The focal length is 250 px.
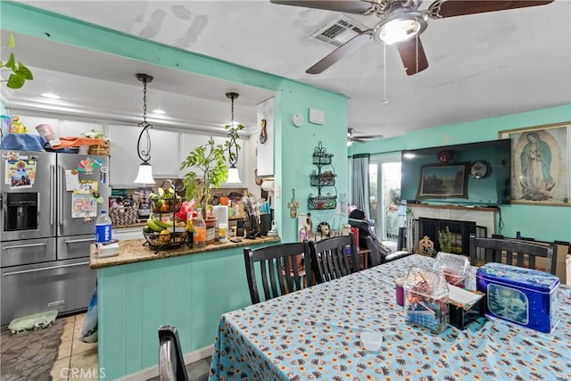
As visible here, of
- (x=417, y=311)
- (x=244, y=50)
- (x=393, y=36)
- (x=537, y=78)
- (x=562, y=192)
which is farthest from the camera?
(x=562, y=192)

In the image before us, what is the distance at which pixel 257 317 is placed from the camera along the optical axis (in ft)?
3.64

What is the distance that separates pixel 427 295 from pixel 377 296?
1.08 ft

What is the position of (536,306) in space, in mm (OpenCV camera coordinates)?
(1028, 475, 1029)

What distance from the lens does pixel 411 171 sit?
4641 mm

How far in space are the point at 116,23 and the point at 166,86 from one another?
0.67 meters

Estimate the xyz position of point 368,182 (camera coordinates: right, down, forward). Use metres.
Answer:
(1.85, -0.18, 5.64)

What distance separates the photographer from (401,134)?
4918mm

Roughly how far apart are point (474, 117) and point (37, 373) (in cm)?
556

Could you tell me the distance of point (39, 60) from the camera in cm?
177

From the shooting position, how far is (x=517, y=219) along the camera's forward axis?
11.7ft

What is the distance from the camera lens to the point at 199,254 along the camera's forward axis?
1.98 metres

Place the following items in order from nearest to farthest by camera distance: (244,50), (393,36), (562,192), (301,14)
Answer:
(393,36)
(301,14)
(244,50)
(562,192)

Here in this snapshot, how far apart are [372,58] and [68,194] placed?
3274 mm

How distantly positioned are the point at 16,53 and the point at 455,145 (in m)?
5.17

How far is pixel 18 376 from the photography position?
1.77 m

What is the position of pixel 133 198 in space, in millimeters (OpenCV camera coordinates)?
(-2288, 121, 3783)

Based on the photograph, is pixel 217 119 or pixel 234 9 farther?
pixel 217 119

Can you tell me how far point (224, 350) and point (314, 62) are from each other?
6.84ft

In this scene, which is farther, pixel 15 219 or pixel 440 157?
pixel 440 157

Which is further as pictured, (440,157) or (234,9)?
(440,157)

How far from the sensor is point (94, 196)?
2.77 m

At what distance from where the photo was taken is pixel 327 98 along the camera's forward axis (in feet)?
9.08
